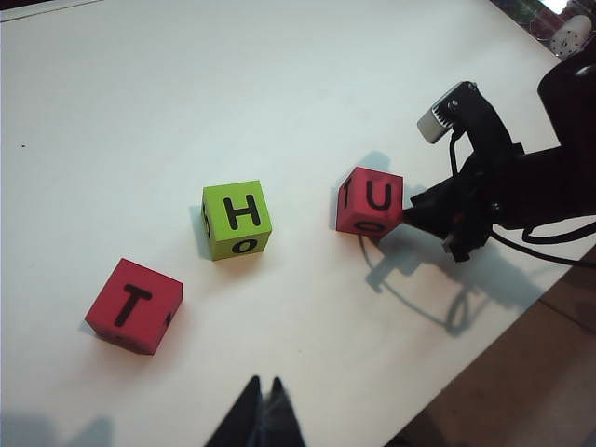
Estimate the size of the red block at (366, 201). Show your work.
Actual size ~ 6.7 cm
Opposite edges: (338, 197), (402, 208)
Size in pixels = sqrt((402 - 338)**2 + (208 - 197)**2) = 65 px
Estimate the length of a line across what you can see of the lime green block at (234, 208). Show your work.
Actual size ~ 6.5 cm
Opposite edges: (229, 184), (243, 253)
Size in pixels = sqrt((243 - 229)**2 + (253 - 184)**2) = 70 px
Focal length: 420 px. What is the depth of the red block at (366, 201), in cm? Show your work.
Distance = focal length * actual size / size in pixels = 420 * 6.7 / 65 = 43.3 cm
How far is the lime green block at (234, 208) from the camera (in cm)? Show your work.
Distance = focal length * actual size / size in pixels = 420 * 6.5 / 70 = 39.0 cm
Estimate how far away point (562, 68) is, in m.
0.274
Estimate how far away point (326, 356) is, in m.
0.382
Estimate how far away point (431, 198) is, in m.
0.387
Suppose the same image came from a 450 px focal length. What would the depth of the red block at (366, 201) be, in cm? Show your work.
Distance = focal length * actual size / size in pixels = 450 * 6.7 / 65 = 46.4 cm
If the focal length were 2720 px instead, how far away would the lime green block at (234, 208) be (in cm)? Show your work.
Distance = focal length * actual size / size in pixels = 2720 * 6.5 / 70 = 252.6 cm
